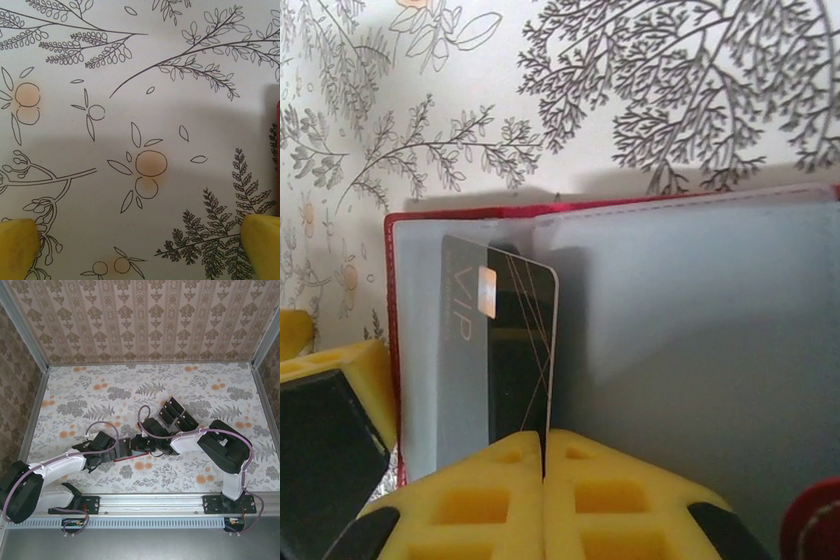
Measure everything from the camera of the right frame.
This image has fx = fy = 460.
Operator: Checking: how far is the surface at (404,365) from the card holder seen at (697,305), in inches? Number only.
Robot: 4
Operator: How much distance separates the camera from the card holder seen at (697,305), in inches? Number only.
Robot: 3
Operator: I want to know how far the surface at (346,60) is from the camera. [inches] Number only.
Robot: 7
